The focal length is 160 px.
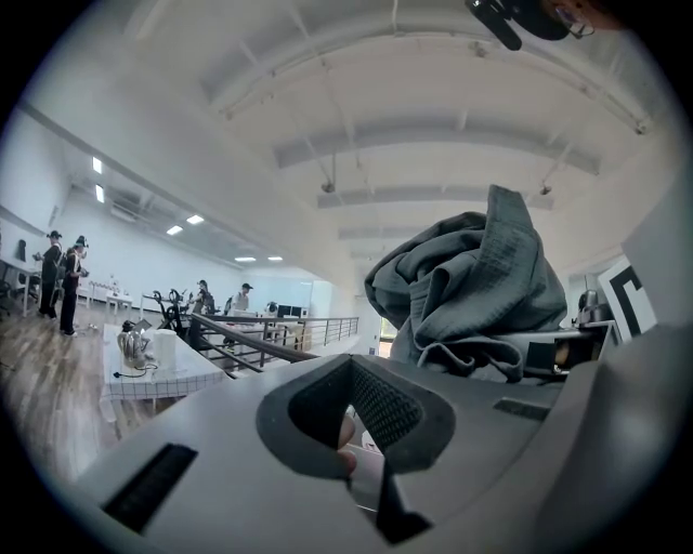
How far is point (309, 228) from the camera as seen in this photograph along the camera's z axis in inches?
144.19

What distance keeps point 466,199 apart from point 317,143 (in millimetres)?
3027

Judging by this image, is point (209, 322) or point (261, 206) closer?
point (209, 322)

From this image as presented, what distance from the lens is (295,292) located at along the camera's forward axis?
17.986 feet

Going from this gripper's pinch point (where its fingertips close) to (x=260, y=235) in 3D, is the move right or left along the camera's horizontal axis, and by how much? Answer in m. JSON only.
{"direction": "left", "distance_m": 1.383}

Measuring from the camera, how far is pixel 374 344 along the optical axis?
261.95 inches

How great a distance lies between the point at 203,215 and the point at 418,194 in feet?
12.144

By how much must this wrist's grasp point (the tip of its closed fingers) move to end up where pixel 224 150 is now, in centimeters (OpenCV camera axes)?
(-160.6, -167.5, 137.8)

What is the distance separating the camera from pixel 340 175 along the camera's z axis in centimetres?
284.7

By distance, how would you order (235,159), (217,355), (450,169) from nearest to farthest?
(235,159) → (217,355) → (450,169)

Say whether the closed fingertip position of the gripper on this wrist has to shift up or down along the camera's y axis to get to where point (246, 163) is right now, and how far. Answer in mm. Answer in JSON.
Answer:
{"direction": "up", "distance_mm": 1683}

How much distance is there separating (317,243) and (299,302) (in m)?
2.322

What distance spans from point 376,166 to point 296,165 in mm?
1383

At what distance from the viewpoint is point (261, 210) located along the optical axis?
230.3cm

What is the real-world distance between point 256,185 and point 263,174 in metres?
0.272

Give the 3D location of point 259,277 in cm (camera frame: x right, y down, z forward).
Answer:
(-341.7, 3.9, 578.7)

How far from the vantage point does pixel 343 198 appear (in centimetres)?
348.5

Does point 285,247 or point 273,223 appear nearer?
point 273,223

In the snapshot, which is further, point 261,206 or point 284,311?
point 284,311

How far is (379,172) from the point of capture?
273.0 cm

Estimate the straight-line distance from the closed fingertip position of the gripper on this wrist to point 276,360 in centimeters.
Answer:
365.9

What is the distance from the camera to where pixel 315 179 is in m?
2.877

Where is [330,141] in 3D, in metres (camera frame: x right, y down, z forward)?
(-0.270, -2.015, 2.015)

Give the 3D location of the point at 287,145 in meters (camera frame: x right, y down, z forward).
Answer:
(-0.980, -2.096, 2.108)

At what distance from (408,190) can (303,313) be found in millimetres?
4136

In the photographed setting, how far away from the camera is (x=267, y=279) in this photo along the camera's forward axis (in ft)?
18.793

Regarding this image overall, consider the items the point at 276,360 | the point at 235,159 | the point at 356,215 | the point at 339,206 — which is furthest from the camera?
the point at 356,215
